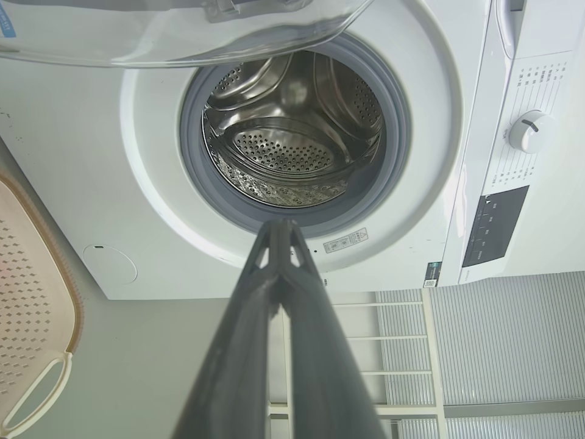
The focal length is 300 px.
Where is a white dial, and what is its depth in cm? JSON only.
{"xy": [534, 127], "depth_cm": 38.8}
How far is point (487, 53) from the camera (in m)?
0.357
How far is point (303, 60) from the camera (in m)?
0.723
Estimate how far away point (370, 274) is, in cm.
56.3
